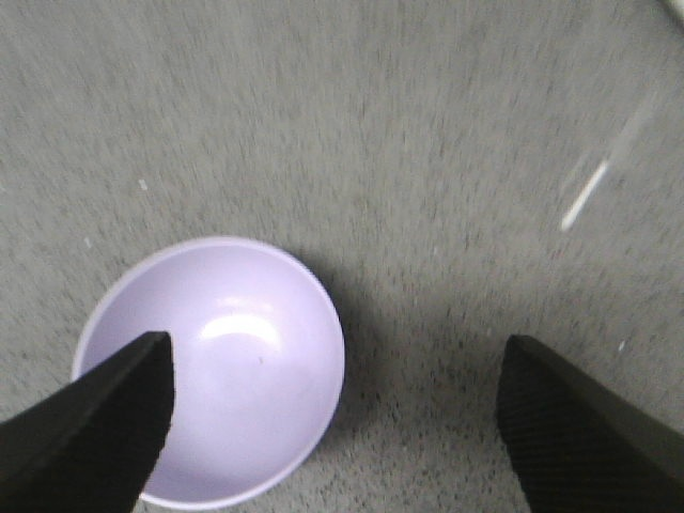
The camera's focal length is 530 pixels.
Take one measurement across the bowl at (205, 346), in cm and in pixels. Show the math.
Physical span ≈ 13.4 cm
Edge pixels: (152, 255), (283, 479)
Span in the image = √((283 − 152)² + (479 − 255)²) = 259 px
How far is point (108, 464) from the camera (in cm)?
9.0
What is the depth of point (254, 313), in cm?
31.6
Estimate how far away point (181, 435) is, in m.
0.283
